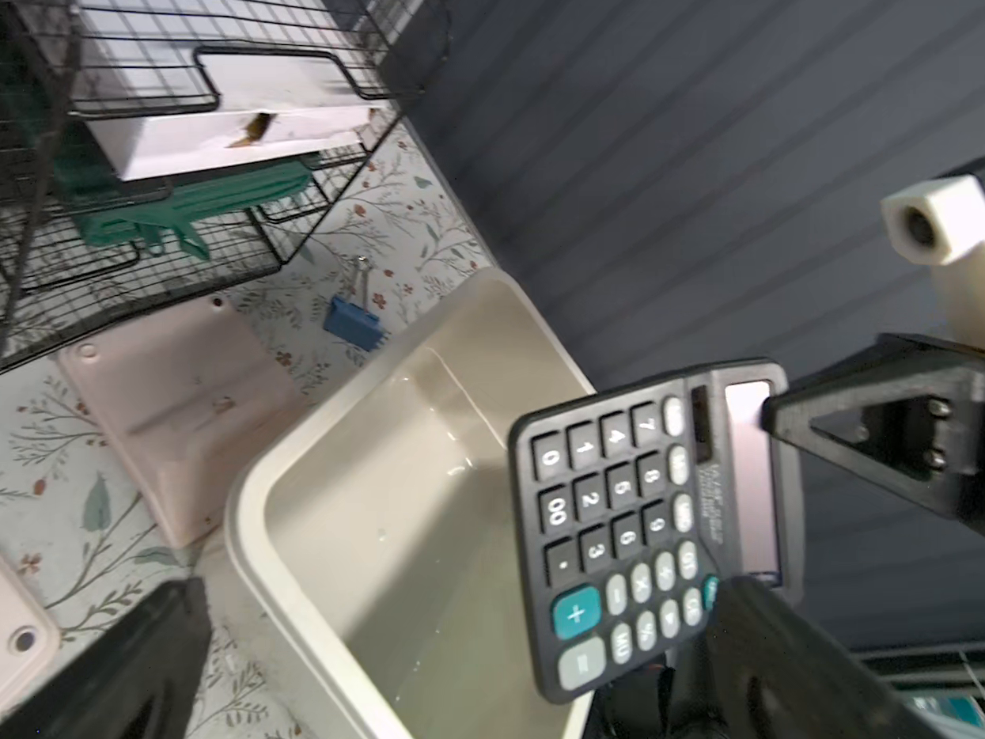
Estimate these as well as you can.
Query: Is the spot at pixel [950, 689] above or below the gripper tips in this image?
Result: The spot at pixel [950, 689] appears below the gripper tips in the image.
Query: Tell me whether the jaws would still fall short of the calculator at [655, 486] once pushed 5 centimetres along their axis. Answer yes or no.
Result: yes
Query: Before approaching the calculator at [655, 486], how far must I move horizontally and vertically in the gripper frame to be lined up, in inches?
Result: Go 3.4 inches right and 3.0 inches down.
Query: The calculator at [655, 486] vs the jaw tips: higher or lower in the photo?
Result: In the photo, the calculator at [655, 486] appears higher than the jaw tips.
